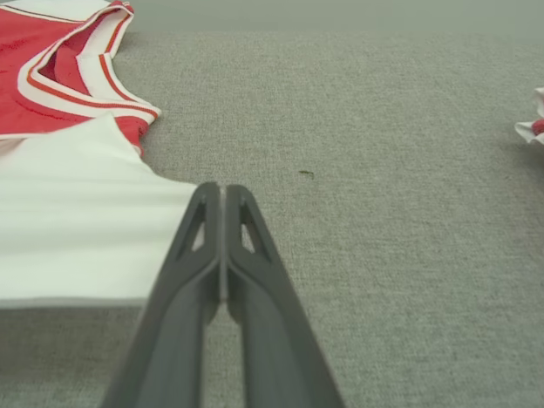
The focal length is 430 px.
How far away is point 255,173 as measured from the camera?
0.214 m

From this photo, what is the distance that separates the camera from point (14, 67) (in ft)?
0.789

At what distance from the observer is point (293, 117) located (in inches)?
9.91

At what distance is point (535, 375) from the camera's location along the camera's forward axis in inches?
6.41

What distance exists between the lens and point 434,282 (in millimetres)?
183

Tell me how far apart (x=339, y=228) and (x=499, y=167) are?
101mm

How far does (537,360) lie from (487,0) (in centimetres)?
63.6

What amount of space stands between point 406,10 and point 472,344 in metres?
0.594

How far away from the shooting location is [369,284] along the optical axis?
17.8 centimetres

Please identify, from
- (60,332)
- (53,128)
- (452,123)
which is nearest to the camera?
(60,332)

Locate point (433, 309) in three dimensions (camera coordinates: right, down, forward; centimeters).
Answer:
(5.9, 3.9, 17.4)

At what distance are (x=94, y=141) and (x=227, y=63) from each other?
0.451 ft

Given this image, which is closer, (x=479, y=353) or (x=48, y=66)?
(x=479, y=353)

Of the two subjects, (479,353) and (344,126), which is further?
(344,126)

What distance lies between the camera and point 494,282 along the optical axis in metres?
0.186

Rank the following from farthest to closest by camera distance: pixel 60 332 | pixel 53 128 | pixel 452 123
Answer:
pixel 452 123
pixel 53 128
pixel 60 332

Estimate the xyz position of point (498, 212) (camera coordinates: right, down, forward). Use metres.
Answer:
(0.102, 0.003, 0.213)

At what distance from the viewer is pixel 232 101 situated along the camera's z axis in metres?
0.259

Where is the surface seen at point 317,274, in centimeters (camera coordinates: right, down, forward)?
(1.7, 2.7, 17.8)

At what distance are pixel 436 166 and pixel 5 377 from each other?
8.29 inches

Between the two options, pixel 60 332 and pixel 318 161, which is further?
pixel 318 161

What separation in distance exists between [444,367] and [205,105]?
17.7 cm

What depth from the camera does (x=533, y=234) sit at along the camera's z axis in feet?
0.679
